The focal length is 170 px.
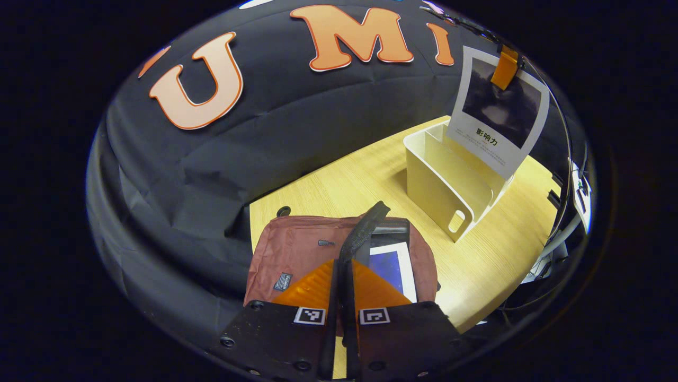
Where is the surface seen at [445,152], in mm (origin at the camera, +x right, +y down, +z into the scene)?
(266, -118, 342)

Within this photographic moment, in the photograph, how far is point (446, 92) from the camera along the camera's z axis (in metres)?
0.560

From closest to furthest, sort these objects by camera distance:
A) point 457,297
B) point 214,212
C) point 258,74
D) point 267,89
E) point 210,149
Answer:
1. point 457,297
2. point 258,74
3. point 267,89
4. point 210,149
5. point 214,212

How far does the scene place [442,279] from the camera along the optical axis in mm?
288

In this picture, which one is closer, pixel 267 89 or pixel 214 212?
pixel 267 89

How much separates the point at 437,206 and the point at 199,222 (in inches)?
29.75

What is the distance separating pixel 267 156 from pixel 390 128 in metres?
0.513

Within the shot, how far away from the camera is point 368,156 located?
2.123ft

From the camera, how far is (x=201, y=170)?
457 millimetres

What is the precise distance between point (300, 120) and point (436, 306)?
55.4 centimetres

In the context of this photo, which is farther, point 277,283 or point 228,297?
point 228,297

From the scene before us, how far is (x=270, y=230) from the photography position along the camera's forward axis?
0.390m

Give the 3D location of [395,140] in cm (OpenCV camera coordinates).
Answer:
(25.3, -26.6, 67.1)

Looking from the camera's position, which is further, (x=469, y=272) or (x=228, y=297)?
(x=228, y=297)

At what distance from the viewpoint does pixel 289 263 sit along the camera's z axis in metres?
0.323

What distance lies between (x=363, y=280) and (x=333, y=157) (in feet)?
2.007

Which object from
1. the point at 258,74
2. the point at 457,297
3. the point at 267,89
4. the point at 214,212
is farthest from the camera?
the point at 214,212

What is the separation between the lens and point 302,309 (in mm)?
65

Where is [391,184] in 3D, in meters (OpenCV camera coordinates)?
(0.176, -0.037, 0.531)

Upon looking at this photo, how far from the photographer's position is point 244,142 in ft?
1.500

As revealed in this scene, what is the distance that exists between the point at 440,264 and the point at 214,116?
74.8cm

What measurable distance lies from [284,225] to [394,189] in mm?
351

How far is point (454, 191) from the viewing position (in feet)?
0.874
